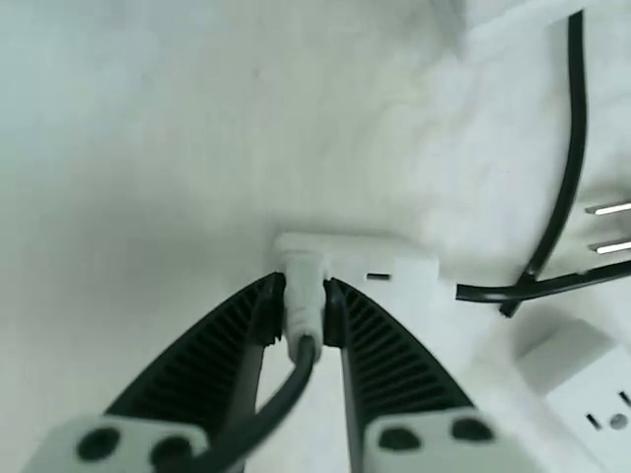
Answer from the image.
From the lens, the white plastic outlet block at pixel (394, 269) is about 14 cm away.
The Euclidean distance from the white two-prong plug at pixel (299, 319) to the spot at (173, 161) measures 6 cm.
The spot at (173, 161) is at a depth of 13 cm.
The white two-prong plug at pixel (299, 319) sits 12 cm from the camera.
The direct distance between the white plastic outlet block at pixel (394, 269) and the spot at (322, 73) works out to 6 cm.
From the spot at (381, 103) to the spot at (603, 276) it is 9 cm.
